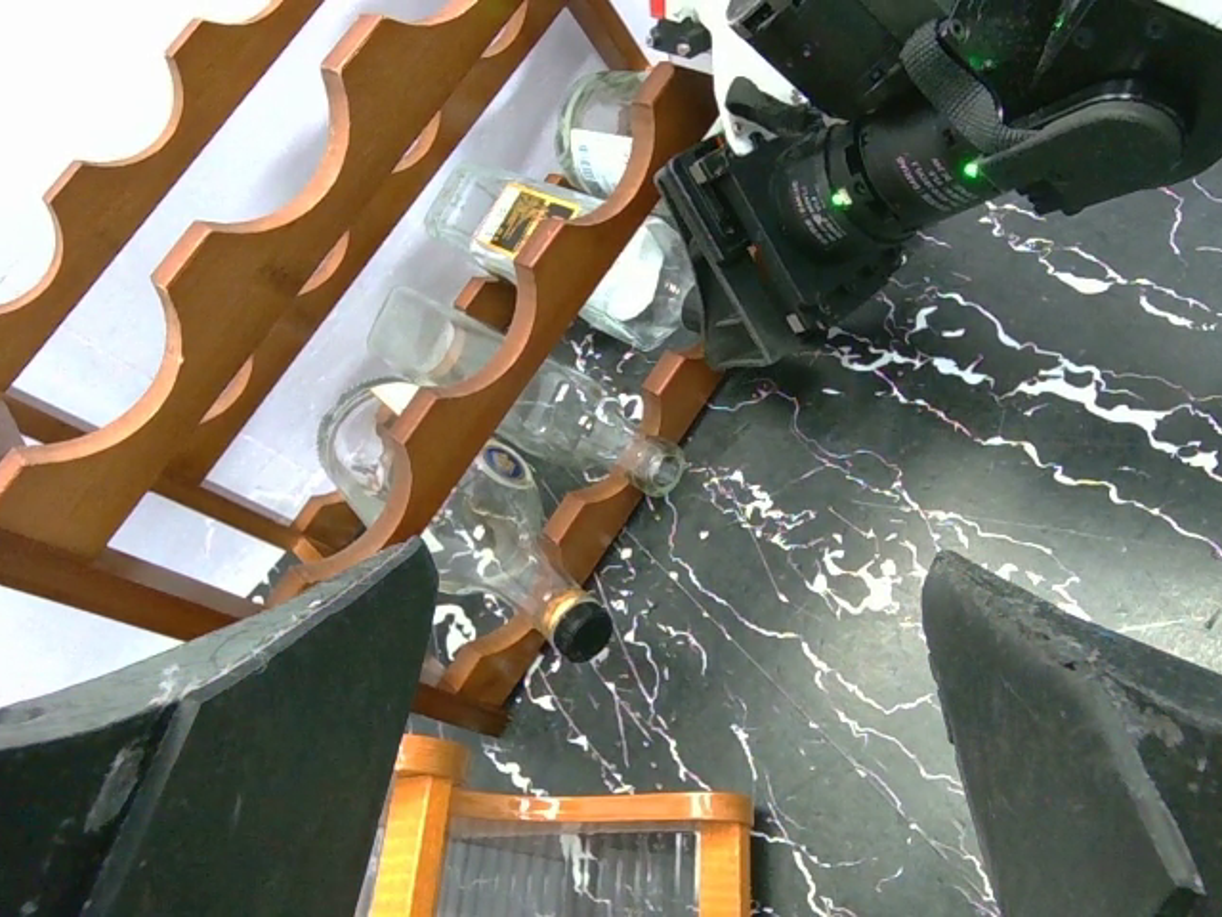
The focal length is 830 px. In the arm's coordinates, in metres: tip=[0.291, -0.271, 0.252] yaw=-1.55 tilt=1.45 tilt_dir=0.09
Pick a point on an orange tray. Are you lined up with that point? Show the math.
Orange tray: pixel (560, 851)
Going straight down, the gripper lands at: (954, 789)
Error right in the image ≈ -0.188 m
Error up in the image ≈ -0.013 m
Image right, in the arm's axes = (cos(yaw), sin(yaw)) = (cos(-1.55), sin(-1.55)) = (0.021, -1.000)
Image up, in the arm's axes = (-sin(yaw), cos(yaw)) = (1.000, 0.021)
Move = error right × image right + error up × image up = -0.188 × (0.021, -1.000) + (-0.013) × (1.000, 0.021) = (-0.017, 0.188) m
New position = tip + move = (0.291, -0.271) + (-0.017, 0.188) = (0.274, -0.083) m
Length of the move = √((-0.017)² + 0.188²) = 0.189 m
Lined up (within 0.02 m)? 0.189 ≥ 0.02, so no
